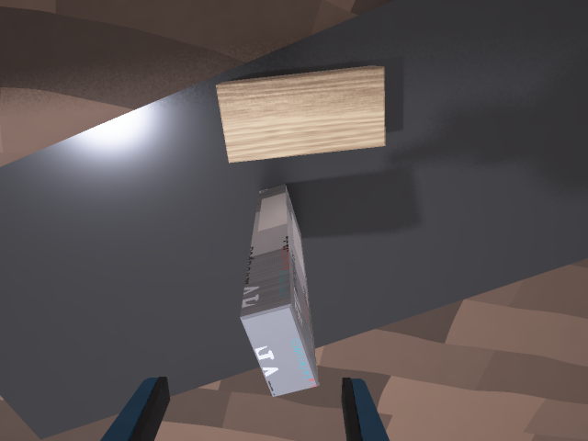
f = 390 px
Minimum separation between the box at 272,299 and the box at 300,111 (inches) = 1.0 inches
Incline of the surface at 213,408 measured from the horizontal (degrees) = 0 degrees
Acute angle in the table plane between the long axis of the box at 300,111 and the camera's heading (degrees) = 89 degrees
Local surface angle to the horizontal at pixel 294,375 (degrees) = 0 degrees
